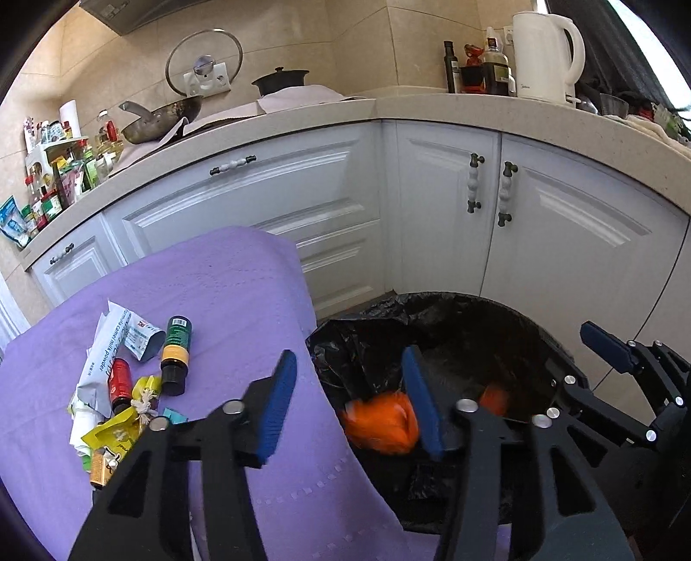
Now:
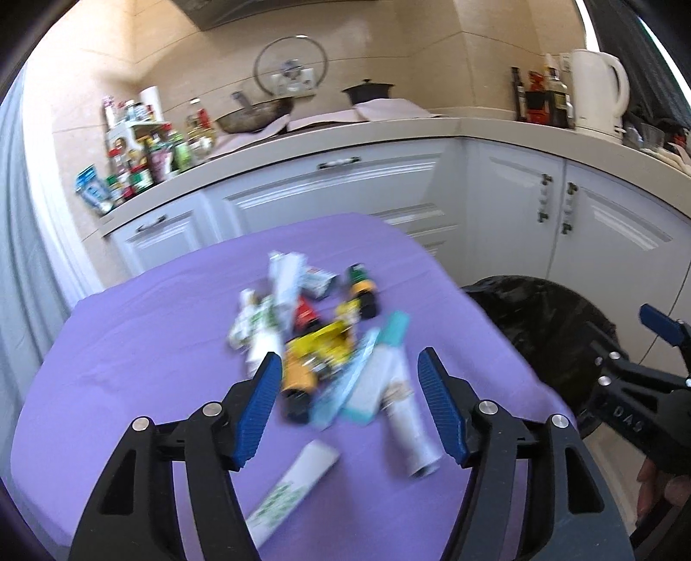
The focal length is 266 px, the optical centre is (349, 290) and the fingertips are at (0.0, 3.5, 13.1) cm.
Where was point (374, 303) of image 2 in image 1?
[185, 373]
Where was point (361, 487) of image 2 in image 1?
out of view
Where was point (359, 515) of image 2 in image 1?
out of view
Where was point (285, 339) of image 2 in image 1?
[97, 421]
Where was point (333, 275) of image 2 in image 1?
[155, 331]
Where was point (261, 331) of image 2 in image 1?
[78, 410]
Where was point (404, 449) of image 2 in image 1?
out of view
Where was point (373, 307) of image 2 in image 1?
[180, 380]
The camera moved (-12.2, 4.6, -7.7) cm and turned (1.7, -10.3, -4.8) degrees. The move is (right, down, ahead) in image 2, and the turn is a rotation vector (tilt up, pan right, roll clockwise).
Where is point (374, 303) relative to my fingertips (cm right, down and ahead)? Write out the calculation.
Match in image 1: (185, 373)
Lens distortion: too large to triangulate
Estimated depth ≈ 24.8 cm
Right of the camera = (x - centre x) · depth / focal length = (374 - 349) · 24.8 / 266 = 2.3 cm
Down from the camera = (y - centre y) · depth / focal length = (303 - 290) · 24.8 / 266 = 1.2 cm
Offset = (right, down, depth) - fingertips = (2.3, 1.2, 24.8) - (0.0, 3.5, 13.1) = (2.3, -2.3, 11.7) cm
Between the fingers? no
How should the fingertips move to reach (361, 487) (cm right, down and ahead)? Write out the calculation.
Match in image 1: out of view, so can't triangulate
Estimated depth ≈ 12.7 cm
Right of the camera ≈ 0.7 cm
Down from the camera ≈ 11.9 cm
Offset = (right, down, depth) - fingertips = (0.7, 11.9, 12.7) - (0.0, 3.5, 13.1) = (0.7, 8.4, -0.4) cm
Between the fingers? no
